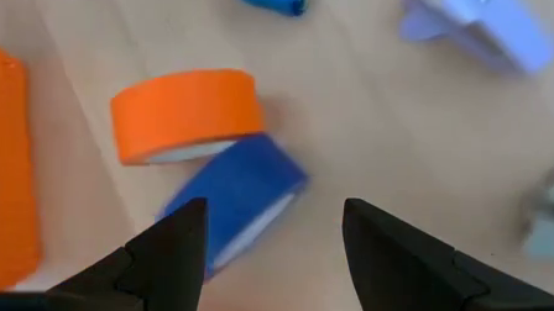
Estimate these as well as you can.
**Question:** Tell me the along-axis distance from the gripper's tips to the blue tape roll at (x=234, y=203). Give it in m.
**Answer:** approximately 0.021 m

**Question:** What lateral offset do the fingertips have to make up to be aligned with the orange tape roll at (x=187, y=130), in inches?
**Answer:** left by 1.1 in

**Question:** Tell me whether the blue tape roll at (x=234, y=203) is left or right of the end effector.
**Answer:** left

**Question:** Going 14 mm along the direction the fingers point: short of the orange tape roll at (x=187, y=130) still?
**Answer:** yes

